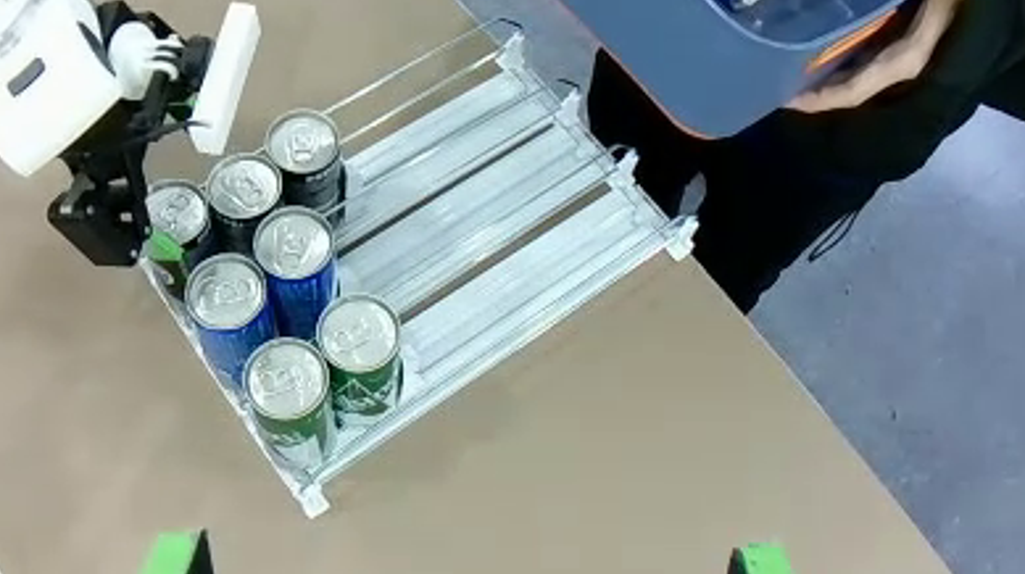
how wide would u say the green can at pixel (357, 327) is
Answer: 4.3 centimeters.
